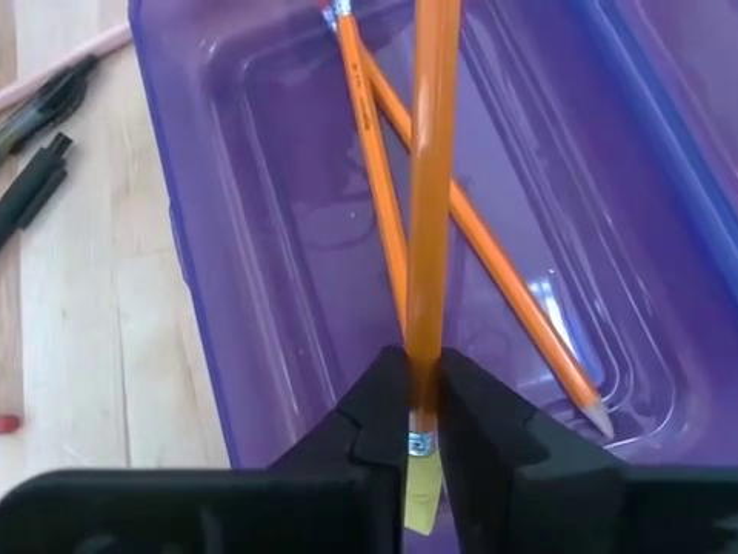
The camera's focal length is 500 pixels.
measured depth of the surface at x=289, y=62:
8.0 inches
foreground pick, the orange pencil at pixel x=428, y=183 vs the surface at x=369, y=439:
The surface at x=369, y=439
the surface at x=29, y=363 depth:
7.7 inches
